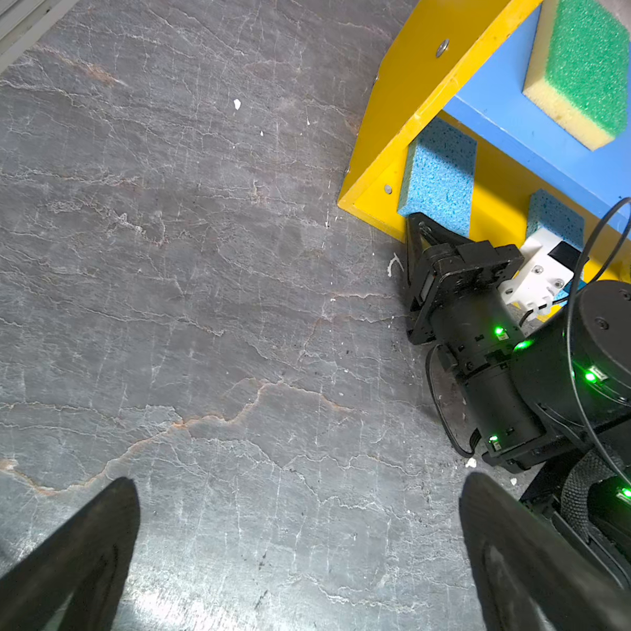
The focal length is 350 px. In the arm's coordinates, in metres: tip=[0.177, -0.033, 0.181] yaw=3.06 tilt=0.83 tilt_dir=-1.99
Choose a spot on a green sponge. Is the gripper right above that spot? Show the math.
Green sponge: pixel (577, 73)
Going straight down, the gripper lands at: (213, 450)
Error right in the image ≈ 0.203 m
Error up in the image ≈ 0.224 m
Image right, in the arm's axes = (cos(yaw), sin(yaw)) = (cos(3.06), sin(3.06)) = (-0.997, 0.082)
Image up, in the arm's axes = (-sin(yaw), cos(yaw)) = (-0.082, -0.997)
Move = error right × image right + error up × image up = 0.203 × (-0.997, 0.082) + 0.224 × (-0.082, -0.997) = (-0.221, -0.207) m
Goal = tip + move = (0.177, -0.033) + (-0.221, -0.207) = (-0.044, -0.240) m
Distance to move = √((-0.221)² + (-0.207)²) = 0.303 m
Lined up (within 0.02 m)? 0.303 ≥ 0.02, so no
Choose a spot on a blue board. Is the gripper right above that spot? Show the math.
Blue board: pixel (616, 172)
Going straight down, the gripper lands at: (213, 450)
Error right in the image ≈ 0.262 m
Error up in the image ≈ 0.181 m
Image right, in the arm's axes = (cos(yaw), sin(yaw)) = (cos(3.06), sin(3.06)) = (-0.997, 0.082)
Image up, in the arm's axes = (-sin(yaw), cos(yaw)) = (-0.082, -0.997)
Move = error right × image right + error up × image up = 0.262 × (-0.997, 0.082) + 0.181 × (-0.082, -0.997) = (-0.276, -0.159) m
Goal = tip + move = (0.177, -0.033) + (-0.276, -0.159) = (-0.099, -0.192) m
Distance to move = √((-0.276)² + (-0.159)²) = 0.319 m
Lined up (within 0.02 m)? 0.319 ≥ 0.02, so no
